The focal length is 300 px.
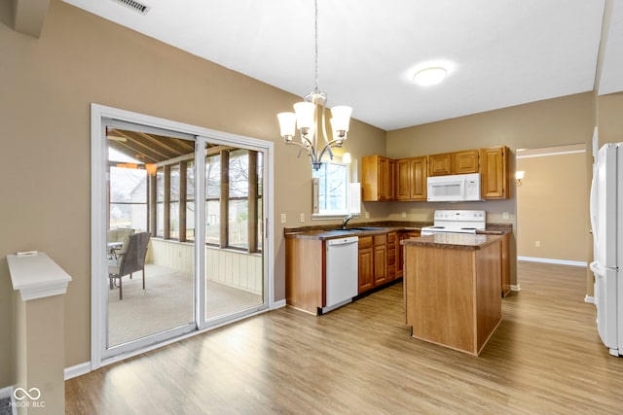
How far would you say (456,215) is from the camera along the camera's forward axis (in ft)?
16.9

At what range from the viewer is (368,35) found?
272cm

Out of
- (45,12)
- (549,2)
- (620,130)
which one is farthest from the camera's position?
(620,130)

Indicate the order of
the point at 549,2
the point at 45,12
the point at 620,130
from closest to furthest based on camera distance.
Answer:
1. the point at 45,12
2. the point at 549,2
3. the point at 620,130

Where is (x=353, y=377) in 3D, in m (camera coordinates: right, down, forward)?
(0.32, 1.27, 2.27)

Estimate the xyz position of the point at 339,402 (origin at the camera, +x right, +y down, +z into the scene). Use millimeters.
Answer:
(180, 1269, 1972)

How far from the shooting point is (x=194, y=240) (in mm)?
3133

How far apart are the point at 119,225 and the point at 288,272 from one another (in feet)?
6.64

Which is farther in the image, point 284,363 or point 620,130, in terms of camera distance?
point 620,130

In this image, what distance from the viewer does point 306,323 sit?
11.0ft

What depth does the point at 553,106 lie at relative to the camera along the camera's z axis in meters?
4.33

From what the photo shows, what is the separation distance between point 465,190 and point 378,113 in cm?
184

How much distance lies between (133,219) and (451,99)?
4.28m

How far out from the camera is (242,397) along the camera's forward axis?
203 centimetres

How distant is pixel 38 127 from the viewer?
2.16 m

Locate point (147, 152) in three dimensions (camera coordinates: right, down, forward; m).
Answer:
(-1.53, -0.52, 2.83)

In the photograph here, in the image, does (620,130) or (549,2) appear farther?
(620,130)

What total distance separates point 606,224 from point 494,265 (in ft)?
3.23

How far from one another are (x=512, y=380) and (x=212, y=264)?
283 cm

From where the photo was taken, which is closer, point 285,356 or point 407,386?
point 407,386

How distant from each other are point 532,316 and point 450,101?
300 centimetres

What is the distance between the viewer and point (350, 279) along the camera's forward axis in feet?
13.1

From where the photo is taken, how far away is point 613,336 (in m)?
2.55
